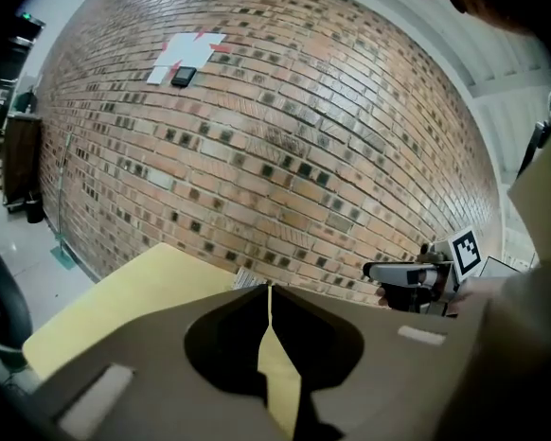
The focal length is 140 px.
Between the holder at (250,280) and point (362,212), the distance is 0.503 m.
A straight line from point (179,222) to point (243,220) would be 0.276 m long.
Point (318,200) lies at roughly 0.521 m from the camera.
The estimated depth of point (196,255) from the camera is 0.557 m.
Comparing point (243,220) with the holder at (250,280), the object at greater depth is point (243,220).
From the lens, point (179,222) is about 0.518 m away.
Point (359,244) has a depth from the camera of 0.580 m.
